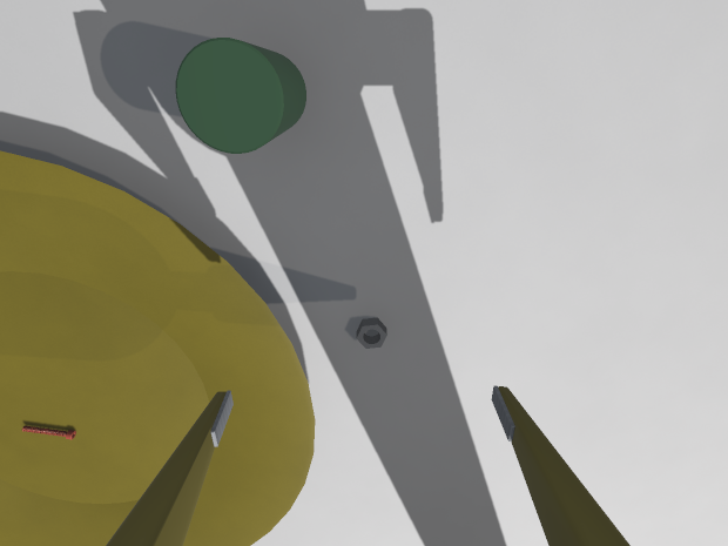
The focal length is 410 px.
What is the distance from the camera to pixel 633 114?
0.163m

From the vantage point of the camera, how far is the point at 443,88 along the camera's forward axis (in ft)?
0.519

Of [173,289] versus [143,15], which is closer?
[143,15]

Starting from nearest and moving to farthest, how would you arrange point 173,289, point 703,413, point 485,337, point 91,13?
point 91,13 → point 173,289 → point 485,337 → point 703,413

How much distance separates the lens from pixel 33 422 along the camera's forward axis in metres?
0.223

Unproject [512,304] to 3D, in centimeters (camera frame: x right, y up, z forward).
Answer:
(7.1, -1.5, 19.8)

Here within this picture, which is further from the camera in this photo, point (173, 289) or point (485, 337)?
point (485, 337)

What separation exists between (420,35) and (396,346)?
0.136 meters

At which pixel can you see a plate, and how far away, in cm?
(125, 369), 20.8 cm

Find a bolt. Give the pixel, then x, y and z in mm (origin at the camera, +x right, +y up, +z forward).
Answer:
[49,431], at (-168, -85, 222)

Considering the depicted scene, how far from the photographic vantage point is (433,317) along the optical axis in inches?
7.92

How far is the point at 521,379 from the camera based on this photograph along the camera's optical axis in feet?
0.712

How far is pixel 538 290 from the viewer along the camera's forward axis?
195 mm

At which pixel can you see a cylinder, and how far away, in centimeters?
(238, 94), 11.1 centimeters

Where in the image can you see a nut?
(371,339)

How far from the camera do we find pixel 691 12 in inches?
5.83

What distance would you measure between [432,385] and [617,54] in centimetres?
16.5

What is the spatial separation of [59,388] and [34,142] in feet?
0.406

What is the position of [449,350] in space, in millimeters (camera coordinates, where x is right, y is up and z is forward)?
(43, -39, 209)

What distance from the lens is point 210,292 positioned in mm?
180

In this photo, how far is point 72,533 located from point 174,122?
0.844 feet
